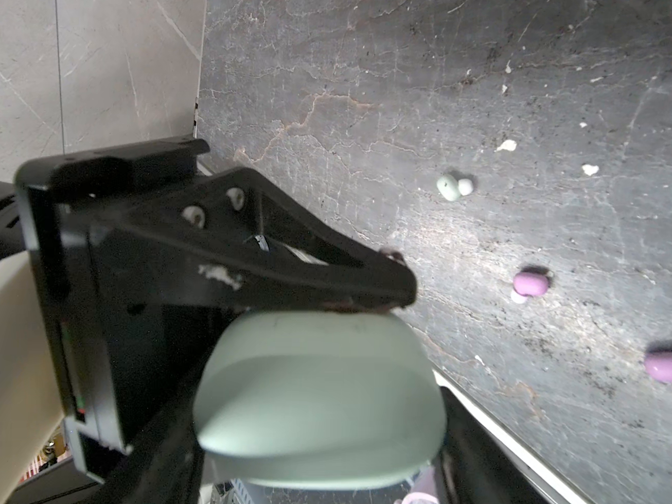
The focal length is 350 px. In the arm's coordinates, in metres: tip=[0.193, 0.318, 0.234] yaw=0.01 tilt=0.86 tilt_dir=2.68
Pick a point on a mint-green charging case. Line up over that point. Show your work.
Mint-green charging case: at (317, 402)
Where the gripper would land: (316, 401)
Gap right in the image: about 0.013 m
Gap up in the image: about 0.011 m
Image right, in the arm's axes = (cos(yaw), sin(yaw)) = (cos(0.01), sin(0.01)) = (1.000, 0.010)
Image up, in the arm's axes = (-sin(yaw), cos(yaw)) = (-0.010, 1.000)
Move = gap right * image right + gap up * image up = 0.013 * (1.000, 0.010) + 0.011 * (-0.010, 1.000) = (0.013, 0.011) m
New position = tip + move = (0.193, 0.318) + (0.013, 0.011) = (0.206, 0.329) m
Distance to move = sqrt(0.013^2 + 0.011^2) = 0.017 m
Already lined up (within 0.02 m)? 0.017 < 0.02, so yes
